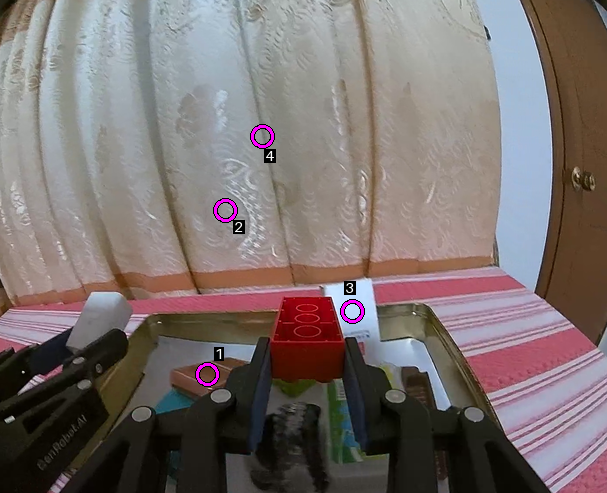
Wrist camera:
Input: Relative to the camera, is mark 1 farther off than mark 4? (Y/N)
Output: N
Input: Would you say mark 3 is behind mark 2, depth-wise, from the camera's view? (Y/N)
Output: N
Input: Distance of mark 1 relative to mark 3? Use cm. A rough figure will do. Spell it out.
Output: twelve centimetres
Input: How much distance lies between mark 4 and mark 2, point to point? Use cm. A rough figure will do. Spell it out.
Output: eleven centimetres
